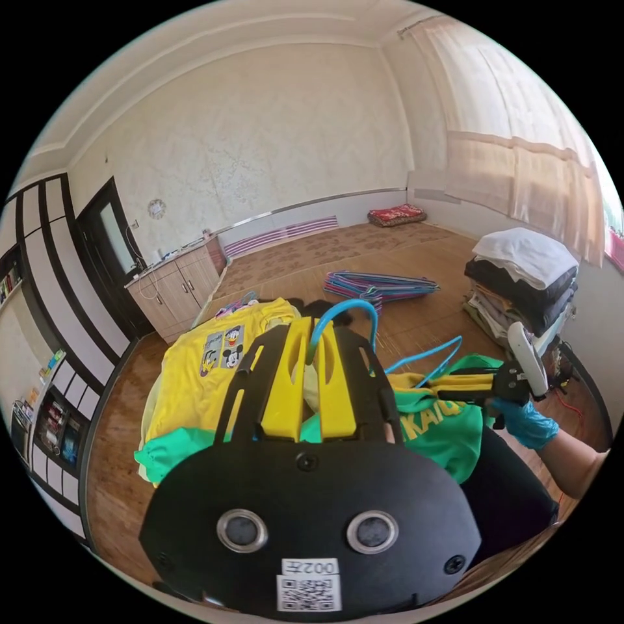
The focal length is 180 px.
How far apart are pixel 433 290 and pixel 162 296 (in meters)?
2.146

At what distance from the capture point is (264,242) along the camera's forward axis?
1767mm

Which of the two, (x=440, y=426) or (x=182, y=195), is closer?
(x=440, y=426)

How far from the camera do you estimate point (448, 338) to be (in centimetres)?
46.8

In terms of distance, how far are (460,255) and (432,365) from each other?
88.7 cm

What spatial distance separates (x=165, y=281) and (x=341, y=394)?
6.498 ft

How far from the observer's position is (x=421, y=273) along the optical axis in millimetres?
797

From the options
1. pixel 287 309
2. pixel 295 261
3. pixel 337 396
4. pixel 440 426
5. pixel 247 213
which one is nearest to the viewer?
pixel 337 396

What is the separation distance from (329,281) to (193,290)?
1.428 metres

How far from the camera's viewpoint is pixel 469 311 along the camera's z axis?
507 millimetres

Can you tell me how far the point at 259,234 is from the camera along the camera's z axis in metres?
1.727

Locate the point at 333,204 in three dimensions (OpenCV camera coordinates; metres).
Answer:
(0.205, -1.168, 1.696)

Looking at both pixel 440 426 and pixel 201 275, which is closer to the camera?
pixel 440 426

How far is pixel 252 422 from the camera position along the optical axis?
6.1cm

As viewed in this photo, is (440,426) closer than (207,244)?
Yes

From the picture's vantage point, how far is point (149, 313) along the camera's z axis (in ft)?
4.940

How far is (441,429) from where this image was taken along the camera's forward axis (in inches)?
10.28

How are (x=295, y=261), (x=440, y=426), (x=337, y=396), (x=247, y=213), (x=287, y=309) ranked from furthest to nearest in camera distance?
1. (x=247, y=213)
2. (x=295, y=261)
3. (x=287, y=309)
4. (x=440, y=426)
5. (x=337, y=396)

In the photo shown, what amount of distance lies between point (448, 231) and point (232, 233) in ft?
6.737

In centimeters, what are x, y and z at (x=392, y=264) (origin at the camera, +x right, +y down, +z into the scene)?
(43.0, -28.8, 93.1)

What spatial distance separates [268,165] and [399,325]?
1831 millimetres

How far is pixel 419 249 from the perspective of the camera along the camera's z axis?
1.022m

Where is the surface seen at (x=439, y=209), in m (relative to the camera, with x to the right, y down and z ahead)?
(1.225, -1.047, 1.366)
